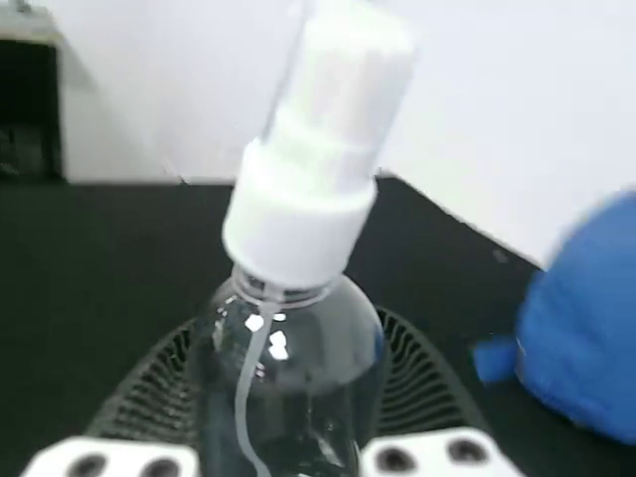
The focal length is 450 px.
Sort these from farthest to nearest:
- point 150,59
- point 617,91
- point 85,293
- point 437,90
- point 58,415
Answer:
point 150,59 > point 437,90 > point 617,91 > point 85,293 > point 58,415

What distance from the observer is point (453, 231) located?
402 mm

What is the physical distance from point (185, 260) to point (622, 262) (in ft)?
0.764

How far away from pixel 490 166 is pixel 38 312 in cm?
41.8

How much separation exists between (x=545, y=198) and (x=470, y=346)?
235 mm

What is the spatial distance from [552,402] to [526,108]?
0.300m

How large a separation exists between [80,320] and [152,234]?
0.091 metres

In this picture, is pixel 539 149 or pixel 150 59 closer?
pixel 539 149

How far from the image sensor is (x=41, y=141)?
61.87 inches

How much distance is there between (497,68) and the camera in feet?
1.443

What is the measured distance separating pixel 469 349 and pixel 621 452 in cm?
8.2

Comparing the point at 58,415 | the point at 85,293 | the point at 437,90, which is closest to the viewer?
the point at 58,415

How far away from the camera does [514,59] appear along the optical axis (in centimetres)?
42.5

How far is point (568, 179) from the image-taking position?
0.407 meters

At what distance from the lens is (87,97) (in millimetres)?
1588

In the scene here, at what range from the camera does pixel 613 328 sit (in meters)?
0.201

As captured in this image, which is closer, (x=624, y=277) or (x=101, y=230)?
(x=624, y=277)

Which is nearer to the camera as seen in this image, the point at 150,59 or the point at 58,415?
the point at 58,415

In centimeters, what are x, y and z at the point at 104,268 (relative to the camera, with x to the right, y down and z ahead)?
(-11.8, 2.0, 25.7)

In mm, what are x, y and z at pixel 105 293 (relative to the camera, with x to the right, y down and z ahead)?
(-109, 32, 239)

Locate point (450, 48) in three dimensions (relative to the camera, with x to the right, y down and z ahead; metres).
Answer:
(0.146, -0.196, 0.478)

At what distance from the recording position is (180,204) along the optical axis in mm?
345

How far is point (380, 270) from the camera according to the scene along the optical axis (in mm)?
318
